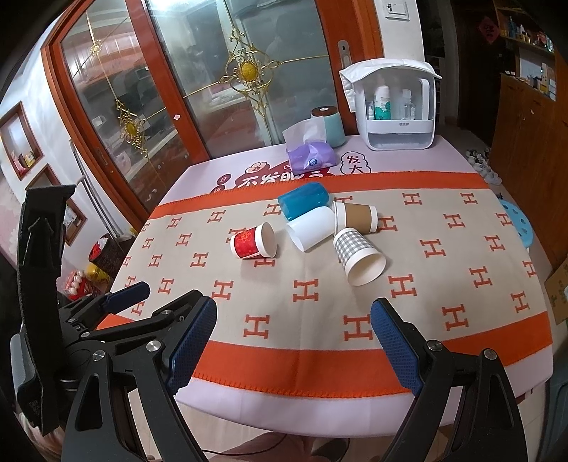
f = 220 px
**If a grayscale depth render shows close things white and distant things black, which would be blacker, the grey-and-white checked paper cup @ (361, 270) or the purple tissue pack @ (312, 156)?**
the purple tissue pack

**In a y-up frame laid over the photo, is the y component of the offset vector from the grey-and-white checked paper cup @ (361, 270) toward the purple tissue pack @ (312, 156) negative or positive?**
positive

**If this photo were rotated 180 degrees, which would then sit nearer the top edge, the purple tissue pack @ (312, 156) or the grey-and-white checked paper cup @ (361, 270)?**
the grey-and-white checked paper cup

